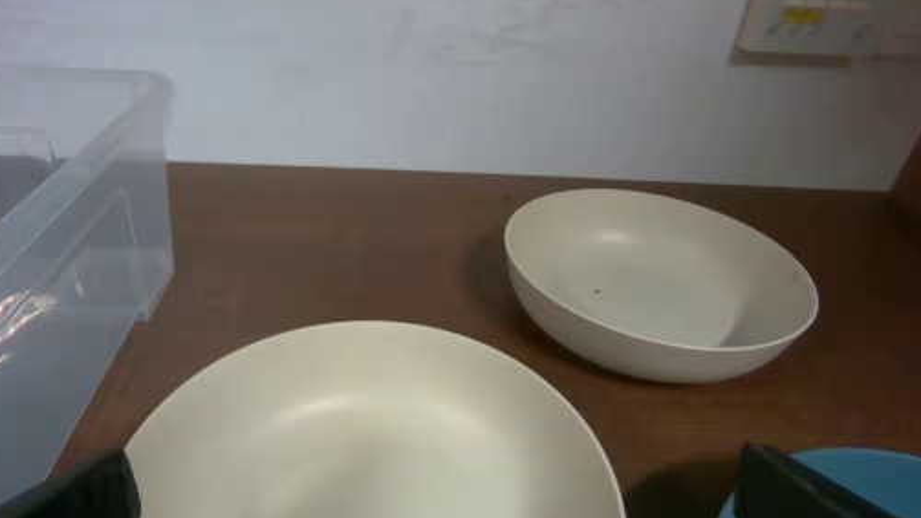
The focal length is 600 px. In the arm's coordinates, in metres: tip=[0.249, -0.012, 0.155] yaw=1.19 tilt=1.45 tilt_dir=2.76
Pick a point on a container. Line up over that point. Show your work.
Container: pixel (10, 262)
Where the gripper would land: below the image
Error right in the image ~ -0.156 m
Error up in the image ~ 0.128 m
Image right, in the arm's axes = (cos(yaw), sin(yaw)) = (cos(1.19), sin(1.19)) = (0.372, 0.928)
Image up, in the arm's axes = (-sin(yaw), cos(yaw)) = (-0.928, 0.372)
Move = error right * image right + error up * image up = -0.156 * (0.372, 0.928) + 0.128 * (-0.928, 0.372) = (-0.177, -0.097) m
Target = tip + move = (0.249, -0.012) + (-0.177, -0.097) = (0.072, -0.109) m
Distance to move = sqrt((-0.177)**2 + (-0.097)**2) = 0.202 m
Lined up before the move (within 0.02 m)? 0.202 >= 0.02, so no
